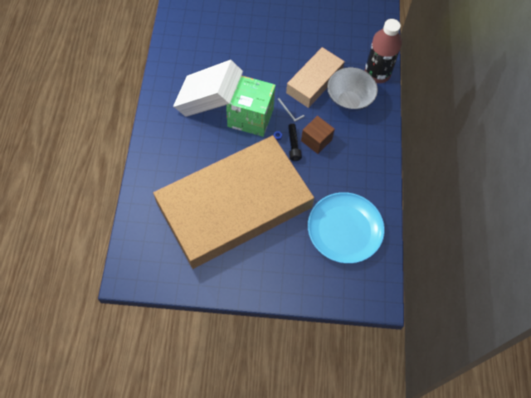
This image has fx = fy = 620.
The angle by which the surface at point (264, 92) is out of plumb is 90°.
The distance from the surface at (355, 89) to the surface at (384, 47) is 116 mm.
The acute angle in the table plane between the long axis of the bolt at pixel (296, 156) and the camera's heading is 8°.
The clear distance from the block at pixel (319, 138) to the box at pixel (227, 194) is 58 mm.
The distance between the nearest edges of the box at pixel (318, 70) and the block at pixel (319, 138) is 48 mm.
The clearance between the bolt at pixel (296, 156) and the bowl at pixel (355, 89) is 89 mm.
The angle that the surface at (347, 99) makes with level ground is 0°.
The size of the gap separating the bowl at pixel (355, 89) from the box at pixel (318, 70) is 8 mm.
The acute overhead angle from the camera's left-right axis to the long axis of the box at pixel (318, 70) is 51°.
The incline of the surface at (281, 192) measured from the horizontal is 0°.
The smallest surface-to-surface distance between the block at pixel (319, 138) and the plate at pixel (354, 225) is 99 mm.
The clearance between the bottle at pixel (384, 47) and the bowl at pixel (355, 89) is 22 mm.
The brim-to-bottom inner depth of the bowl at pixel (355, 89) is 45 mm.
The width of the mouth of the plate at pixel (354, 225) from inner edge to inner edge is 139 mm.
